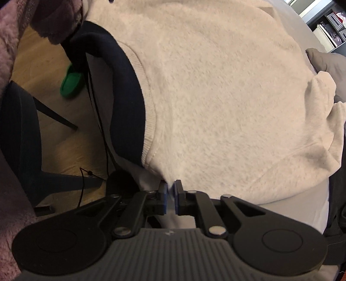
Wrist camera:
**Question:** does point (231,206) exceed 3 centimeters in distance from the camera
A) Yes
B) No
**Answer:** A

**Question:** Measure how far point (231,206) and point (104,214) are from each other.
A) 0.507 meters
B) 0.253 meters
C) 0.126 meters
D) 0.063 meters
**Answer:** D

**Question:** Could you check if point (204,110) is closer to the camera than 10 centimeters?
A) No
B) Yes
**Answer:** A

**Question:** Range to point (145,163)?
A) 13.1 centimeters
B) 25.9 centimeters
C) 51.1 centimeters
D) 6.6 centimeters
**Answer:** A

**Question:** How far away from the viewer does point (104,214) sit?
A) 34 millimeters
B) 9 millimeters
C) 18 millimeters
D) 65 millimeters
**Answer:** D

